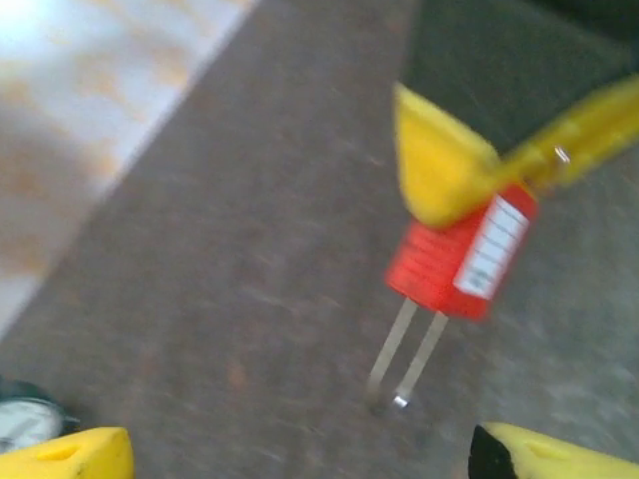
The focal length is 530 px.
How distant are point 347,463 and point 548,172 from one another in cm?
20.5

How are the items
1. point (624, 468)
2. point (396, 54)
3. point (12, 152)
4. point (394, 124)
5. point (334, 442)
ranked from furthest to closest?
point (12, 152) → point (396, 54) → point (394, 124) → point (334, 442) → point (624, 468)

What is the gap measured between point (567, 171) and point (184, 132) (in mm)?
502

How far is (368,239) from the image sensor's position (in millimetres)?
380

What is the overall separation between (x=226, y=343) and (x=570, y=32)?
0.324 metres

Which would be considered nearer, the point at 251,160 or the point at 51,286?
the point at 251,160

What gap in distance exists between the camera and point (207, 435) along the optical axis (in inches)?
13.91

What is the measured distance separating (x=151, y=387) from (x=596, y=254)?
32.4 cm

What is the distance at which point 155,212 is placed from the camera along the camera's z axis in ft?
1.775

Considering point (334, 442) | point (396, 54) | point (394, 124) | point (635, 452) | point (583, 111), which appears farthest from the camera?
point (396, 54)

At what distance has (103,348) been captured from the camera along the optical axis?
46.1 centimetres

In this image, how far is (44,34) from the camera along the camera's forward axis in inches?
21.17

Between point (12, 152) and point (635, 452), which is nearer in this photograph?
point (635, 452)

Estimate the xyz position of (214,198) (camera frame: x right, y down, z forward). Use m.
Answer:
(-0.102, -0.040, 0.502)

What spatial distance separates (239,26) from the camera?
68.4 centimetres

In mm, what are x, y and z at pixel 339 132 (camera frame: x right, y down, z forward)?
(17, -93, 462)

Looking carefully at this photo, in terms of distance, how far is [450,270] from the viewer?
6.28 inches

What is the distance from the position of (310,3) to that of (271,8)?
0.065 metres

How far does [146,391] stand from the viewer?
0.405 metres

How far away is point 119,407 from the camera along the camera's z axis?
410 millimetres

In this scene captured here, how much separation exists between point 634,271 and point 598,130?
16.7cm

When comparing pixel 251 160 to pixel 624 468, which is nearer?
pixel 624 468

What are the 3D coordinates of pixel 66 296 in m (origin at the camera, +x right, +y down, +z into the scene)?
(-0.270, 0.061, 0.539)
